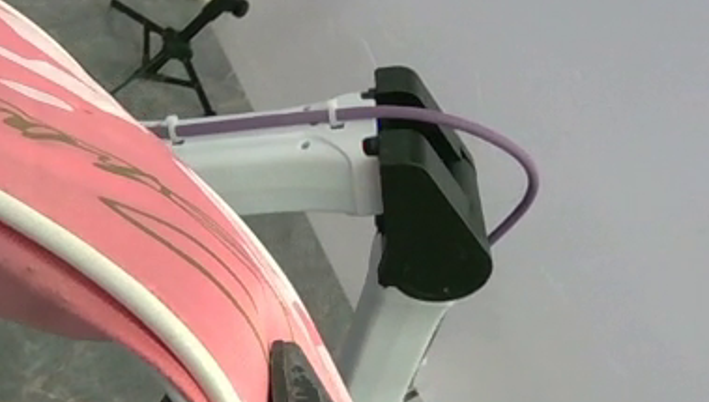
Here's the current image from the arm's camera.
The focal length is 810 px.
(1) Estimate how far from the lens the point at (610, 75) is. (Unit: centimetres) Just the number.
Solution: 90.5
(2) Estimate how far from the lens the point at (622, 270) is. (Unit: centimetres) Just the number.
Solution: 90.7
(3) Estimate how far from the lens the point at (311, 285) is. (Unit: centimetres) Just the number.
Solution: 98.2
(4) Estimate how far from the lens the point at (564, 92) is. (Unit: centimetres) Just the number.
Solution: 93.0
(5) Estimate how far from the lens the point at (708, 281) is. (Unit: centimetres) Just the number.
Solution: 86.6
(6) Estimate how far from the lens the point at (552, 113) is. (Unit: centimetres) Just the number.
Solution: 93.7
